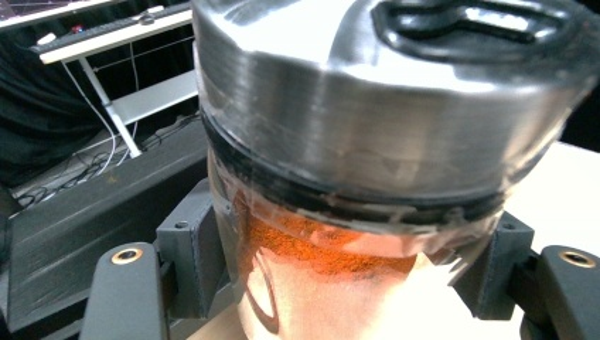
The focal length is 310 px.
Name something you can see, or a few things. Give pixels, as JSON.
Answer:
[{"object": "clear spice jar", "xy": [340, 234]}]

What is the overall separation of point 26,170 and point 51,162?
0.403ft

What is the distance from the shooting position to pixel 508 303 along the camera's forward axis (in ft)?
0.248

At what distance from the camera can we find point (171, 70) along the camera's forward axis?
1.841 m

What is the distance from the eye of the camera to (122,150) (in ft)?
6.077

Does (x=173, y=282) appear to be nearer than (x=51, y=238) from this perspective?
Yes

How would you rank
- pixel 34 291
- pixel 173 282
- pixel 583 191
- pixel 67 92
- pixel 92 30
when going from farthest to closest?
pixel 67 92 > pixel 92 30 > pixel 583 191 > pixel 34 291 > pixel 173 282

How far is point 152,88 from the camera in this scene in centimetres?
178.9

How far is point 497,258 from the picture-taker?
0.072 metres

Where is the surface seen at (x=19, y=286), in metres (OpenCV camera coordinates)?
(-0.171, 0.071, 0.186)

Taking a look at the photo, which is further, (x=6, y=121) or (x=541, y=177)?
(x=6, y=121)

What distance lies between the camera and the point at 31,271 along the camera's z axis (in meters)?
0.195

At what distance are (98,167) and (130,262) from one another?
204.1 cm

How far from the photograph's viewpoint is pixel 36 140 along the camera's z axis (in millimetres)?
1628

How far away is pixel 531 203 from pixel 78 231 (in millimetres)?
505

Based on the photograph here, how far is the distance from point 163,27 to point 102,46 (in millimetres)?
266

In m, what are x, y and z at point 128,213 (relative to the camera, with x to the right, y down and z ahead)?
(-0.133, 0.033, 0.235)

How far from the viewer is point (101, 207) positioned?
9.49 inches
